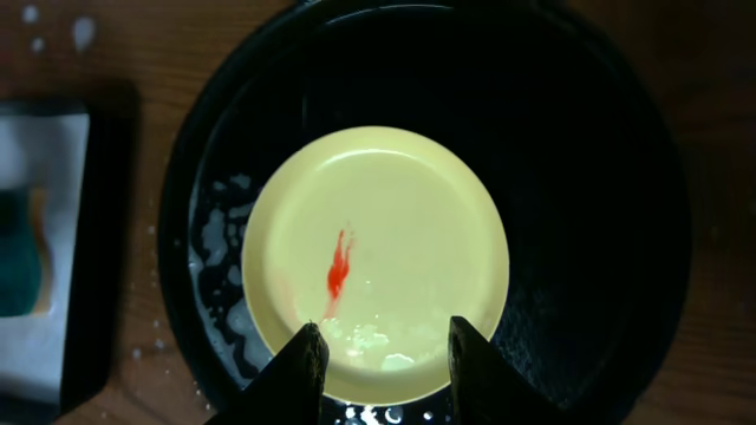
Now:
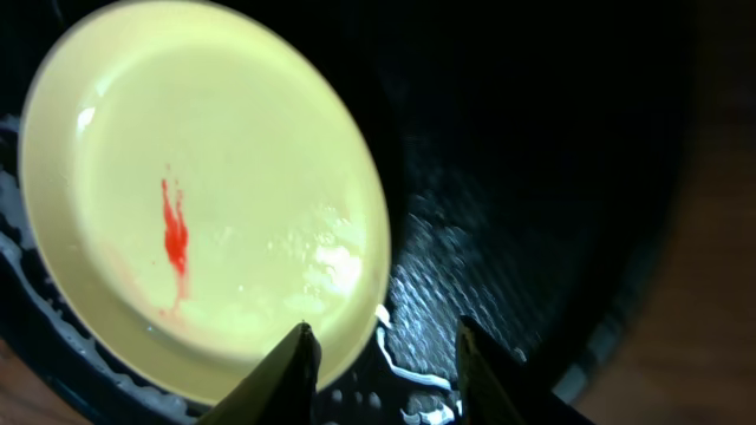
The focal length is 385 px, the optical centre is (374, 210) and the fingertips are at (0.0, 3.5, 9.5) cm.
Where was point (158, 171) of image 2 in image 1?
[340, 224]
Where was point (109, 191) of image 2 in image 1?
[297, 233]
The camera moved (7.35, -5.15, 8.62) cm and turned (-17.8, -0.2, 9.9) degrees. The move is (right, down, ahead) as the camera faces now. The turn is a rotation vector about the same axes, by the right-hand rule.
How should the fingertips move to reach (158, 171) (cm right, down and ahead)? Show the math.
Same point in image 1: (340, 224)
Lens distortion: small
Without the rotation = (340, 224) rotated by (17.8, 0.2, -9.9) degrees = (333, 108)
Shift in x = 333 - 158 = 175 px
Pixels from centre = 333 - 374 = -41 px
Depth = (focal length * move right - pixels from centre * move ahead) / shift = (385 * 7.35 - (-41) * 8.62) / 175 = (2829.75 - (-353.42)) / 175 = 3183.17 / 175 = 18.2 cm
Right of the camera = (x - centre x) * depth / focal length = (158 - 374) * 18.2 / 385 = -10.2 cm
Down from the camera = (y - centre y) * depth / focal length = (171 - 210) * 18.2 / 385 = -1.8 cm
From the fingertips = (right, down, depth) - fingertips = (-10.2, -1.8, 18.2) - (0.0, 3.5, 9.5) = (-10.2, -5.3, 8.7) cm
Between the fingers? no
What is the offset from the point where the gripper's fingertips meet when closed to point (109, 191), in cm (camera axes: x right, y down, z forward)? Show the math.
Same point in image 1: (297, 233)
Lens distortion: small
Without the rotation = (297, 233) rotated by (17.8, 0.2, -9.9) degrees = (291, 125)
Shift in x = 291 - 109 = 182 px
Pixels from centre = 291 - 374 = -83 px
Depth = (focal length * move right - pixels from centre * move ahead) / shift = (385 * 7.35 - (-83) * 8.62) / 182 = (2829.75 - (-715.46)) / 182 = 3545.21 / 182 = 19.5 cm
Right of the camera ≈ -13.6 cm
Down from the camera ≈ -1.0 cm
From the fingertips = (right, down, depth) - fingertips = (-13.6, -1.0, 19.5) - (0.0, 3.5, 9.5) = (-13.6, -4.5, 10.0) cm
Between the fingers? no
